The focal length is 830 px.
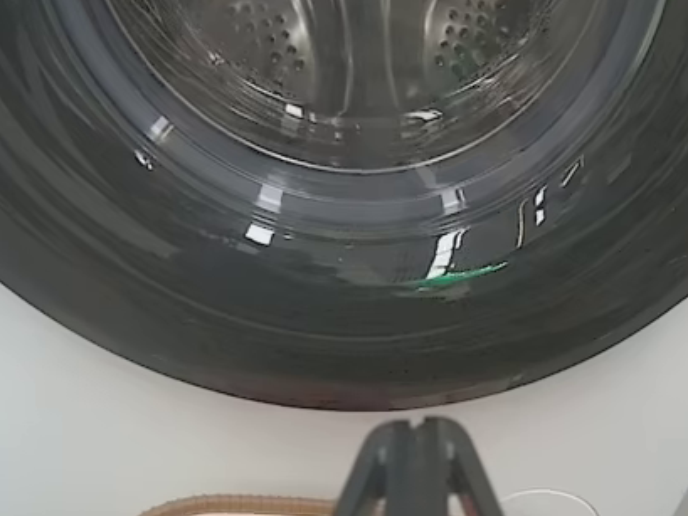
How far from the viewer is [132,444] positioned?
0.536 m

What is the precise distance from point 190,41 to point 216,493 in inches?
11.55

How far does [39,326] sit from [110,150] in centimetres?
12.2

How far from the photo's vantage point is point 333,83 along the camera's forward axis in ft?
1.504

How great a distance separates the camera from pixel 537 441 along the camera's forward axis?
52.7cm

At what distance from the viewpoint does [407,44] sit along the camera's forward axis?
0.442 metres

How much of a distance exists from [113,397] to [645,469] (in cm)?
35.3

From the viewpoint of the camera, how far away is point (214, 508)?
50.3cm

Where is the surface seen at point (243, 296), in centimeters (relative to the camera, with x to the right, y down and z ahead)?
(-5.2, 2.2, 45.0)

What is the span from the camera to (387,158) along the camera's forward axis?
46.7 centimetres

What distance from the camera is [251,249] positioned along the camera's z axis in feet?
1.491

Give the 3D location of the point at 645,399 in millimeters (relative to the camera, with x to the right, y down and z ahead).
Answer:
(195, 92, 506)

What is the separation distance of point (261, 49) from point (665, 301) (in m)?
0.257

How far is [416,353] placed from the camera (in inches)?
17.78

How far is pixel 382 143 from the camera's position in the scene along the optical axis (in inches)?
18.37

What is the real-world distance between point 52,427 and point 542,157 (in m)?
0.342

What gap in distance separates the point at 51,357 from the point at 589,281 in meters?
0.313

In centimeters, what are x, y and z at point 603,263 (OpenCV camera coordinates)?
(13.7, 0.4, 41.8)
